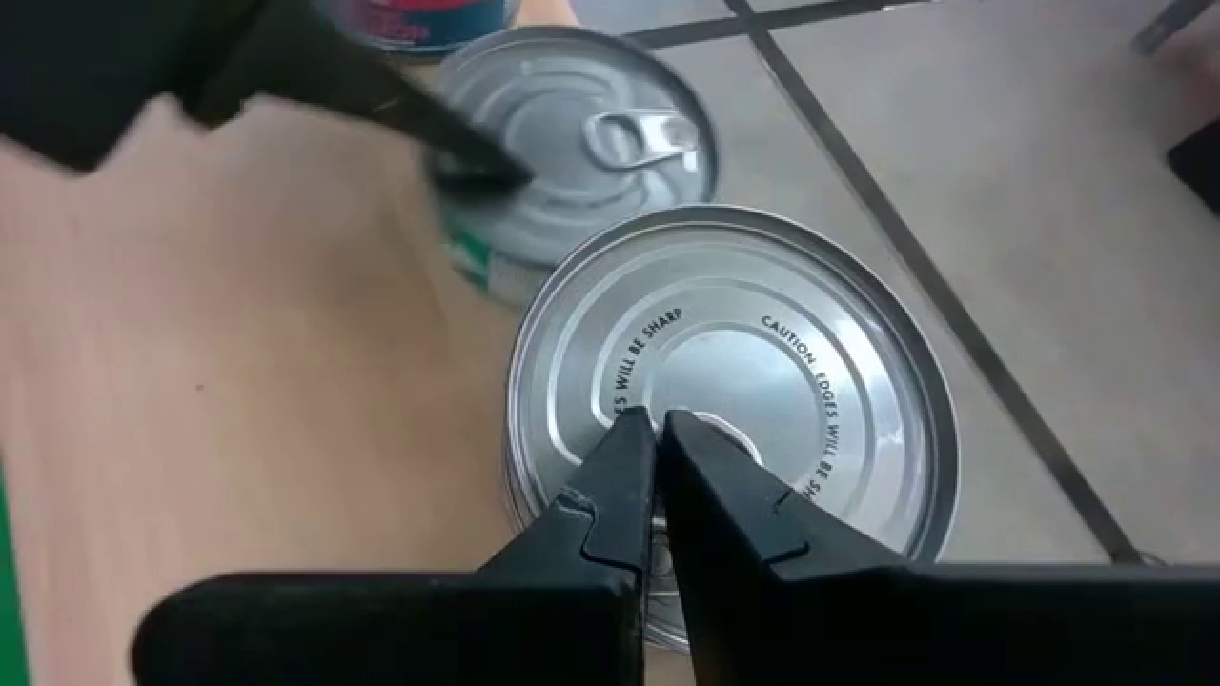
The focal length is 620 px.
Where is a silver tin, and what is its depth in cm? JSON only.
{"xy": [734, 408], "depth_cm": 11.8}
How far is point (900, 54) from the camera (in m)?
1.735
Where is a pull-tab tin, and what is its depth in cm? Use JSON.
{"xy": [574, 141], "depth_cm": 17.2}
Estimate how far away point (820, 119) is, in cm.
158.8
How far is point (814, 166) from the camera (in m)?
1.514
